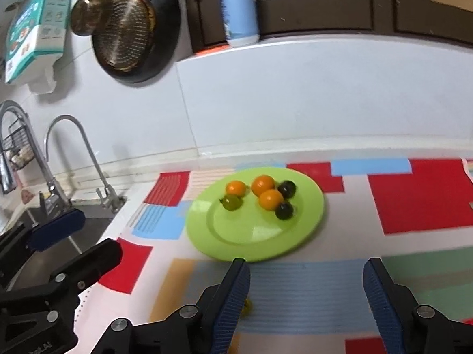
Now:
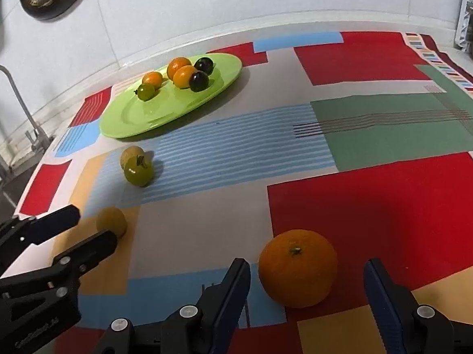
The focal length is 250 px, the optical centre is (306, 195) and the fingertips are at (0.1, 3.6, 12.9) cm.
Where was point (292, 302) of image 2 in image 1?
out of view
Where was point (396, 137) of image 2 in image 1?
[443, 301]
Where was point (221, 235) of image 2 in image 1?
out of view
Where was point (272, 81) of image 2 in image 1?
[350, 220]
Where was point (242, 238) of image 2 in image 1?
out of view
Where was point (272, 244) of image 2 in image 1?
out of view
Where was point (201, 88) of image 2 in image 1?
[286, 216]
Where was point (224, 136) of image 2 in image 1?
[310, 284]
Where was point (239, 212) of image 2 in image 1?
out of view
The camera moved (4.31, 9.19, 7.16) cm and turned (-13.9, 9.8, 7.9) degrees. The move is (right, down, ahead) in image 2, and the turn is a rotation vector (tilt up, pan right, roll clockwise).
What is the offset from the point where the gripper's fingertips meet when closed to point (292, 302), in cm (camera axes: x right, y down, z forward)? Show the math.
In image 1: out of view, so can't triangulate
Depth ≈ 11.4 cm
Right of the camera ≈ -0.7 cm
Down from the camera ≈ 5.2 cm
Offset = (right, down, depth) - fingertips = (-0.7, 5.2, 11.4) - (0.1, 3.6, 12.9) = (-0.8, 1.6, -1.5) cm
Between the fingers? maybe
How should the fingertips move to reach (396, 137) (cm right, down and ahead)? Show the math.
In image 1: (443, 301)
Lens distortion: too large to triangulate
Depth ≈ 21.4 cm
Right of the camera ≈ 8.2 cm
Down from the camera ≈ -5.3 cm
Offset = (right, down, depth) - fingertips = (8.2, -5.3, 21.4) - (0.1, 3.6, 12.9) = (8.1, -8.9, 8.5) cm
Between the fingers? no
